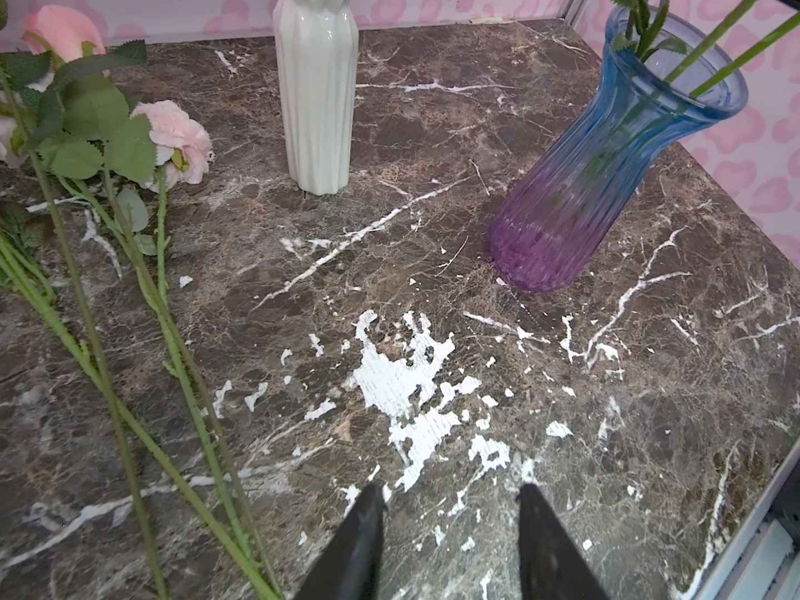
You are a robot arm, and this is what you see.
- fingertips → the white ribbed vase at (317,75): 11.3 inches
